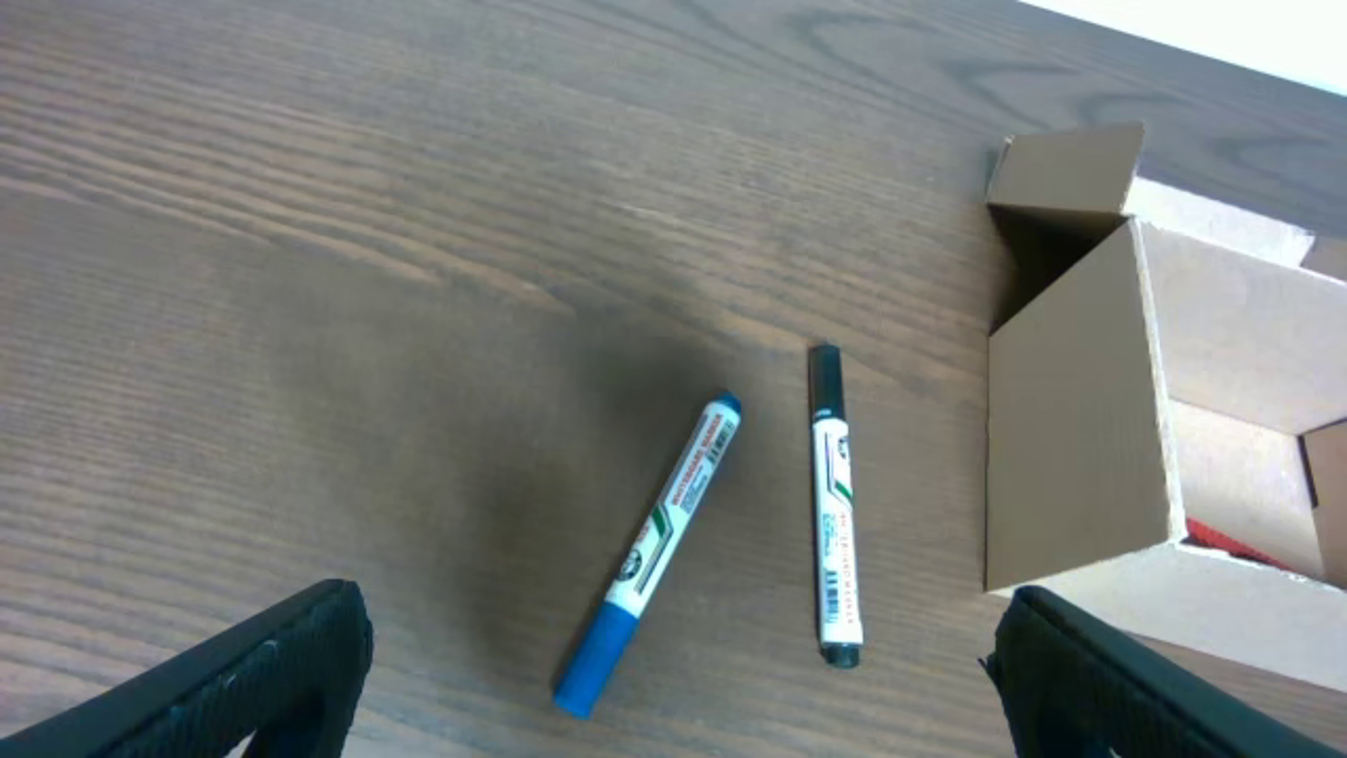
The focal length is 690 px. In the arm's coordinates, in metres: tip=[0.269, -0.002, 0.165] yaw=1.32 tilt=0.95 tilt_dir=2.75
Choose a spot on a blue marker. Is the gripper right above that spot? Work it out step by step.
Blue marker: pixel (611, 632)
Spot straight below the gripper: (581, 689)
Error right in the picture: about 0.010 m
Error up in the picture: about 0.019 m
Picture right, in the arm's axes = (cos(yaw), sin(yaw)) = (cos(1.32), sin(1.32)) = (0.248, 0.969)
Picture up, in the arm's axes = (-sin(yaw), cos(yaw)) = (-0.969, 0.248)
Move = error right * picture right + error up * picture up = 0.010 * (0.248, 0.969) + 0.019 * (-0.969, 0.248) = (-0.016, 0.014) m
New position = tip + move = (0.269, -0.002) + (-0.016, 0.014) = (0.253, 0.012) m
Distance to move = sqrt((-0.016)^2 + 0.014^2) = 0.021 m
Lined up (within 0.02 m)? 0.021 >= 0.02, so no
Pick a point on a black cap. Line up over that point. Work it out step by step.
Black cap: pixel (826, 356)
Spot straight below the gripper: (581, 689)
Error right in the picture: about 0.103 m
Error up in the picture: about 0.144 m
Picture right, in the arm's axes = (cos(yaw), sin(yaw)) = (cos(1.32), sin(1.32)) = (0.248, 0.969)
Picture up, in the arm's axes = (-sin(yaw), cos(yaw)) = (-0.969, 0.248)
Move = error right * picture right + error up * picture up = 0.103 * (0.248, 0.969) + 0.144 * (-0.969, 0.248) = (-0.114, 0.136) m
New position = tip + move = (0.269, -0.002) + (-0.114, 0.136) = (0.155, 0.134) m
Distance to move = sqrt((-0.114)^2 + 0.136^2) = 0.177 m
Lined up before the move (within 0.02 m)? 0.177 >= 0.02, so no
